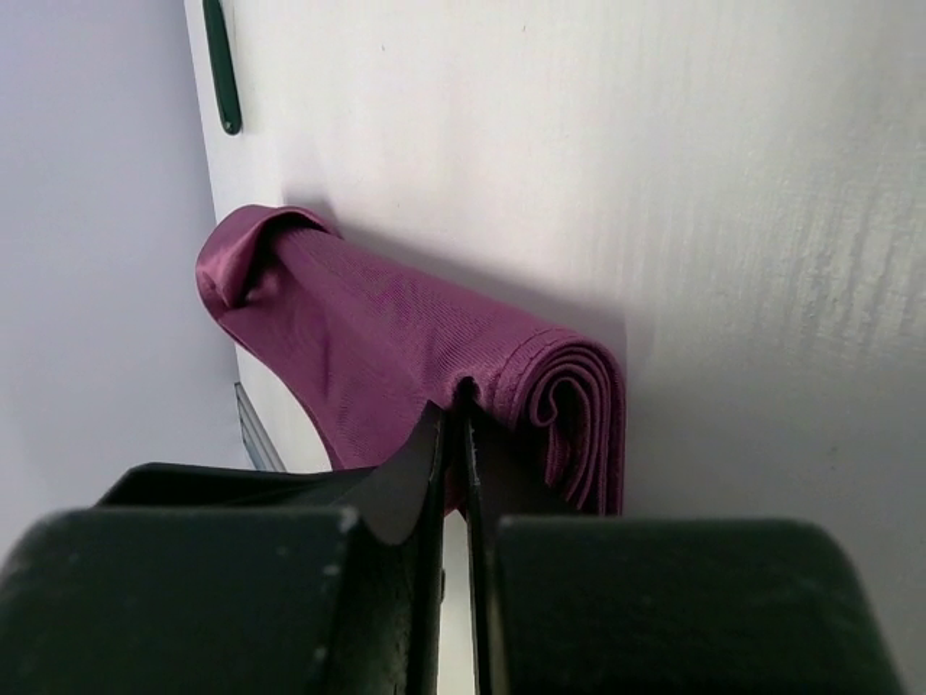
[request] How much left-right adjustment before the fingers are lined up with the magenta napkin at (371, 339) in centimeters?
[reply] Roughly 2.6 cm to the left for the magenta napkin.
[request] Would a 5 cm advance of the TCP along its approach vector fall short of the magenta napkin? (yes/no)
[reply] no
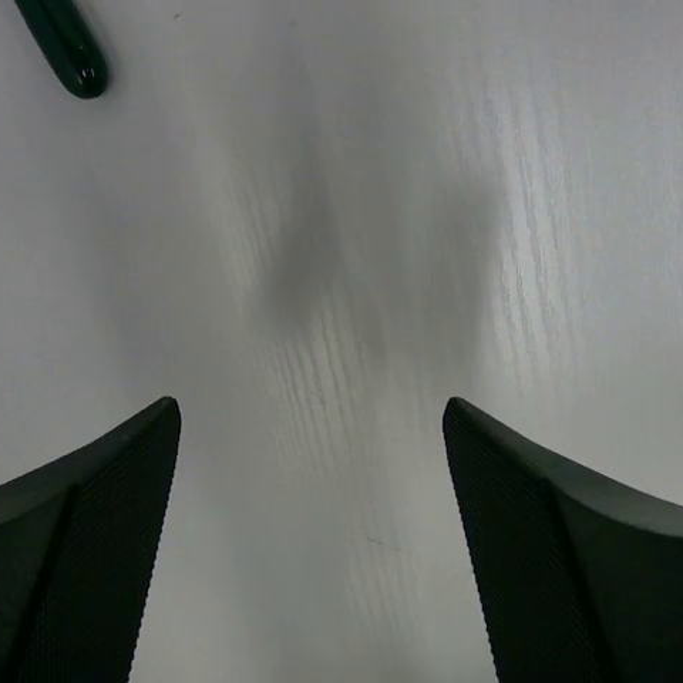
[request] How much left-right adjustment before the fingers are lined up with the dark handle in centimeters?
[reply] Roughly 6.8 cm to the left for the dark handle.
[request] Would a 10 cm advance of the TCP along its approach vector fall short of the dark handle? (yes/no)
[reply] no
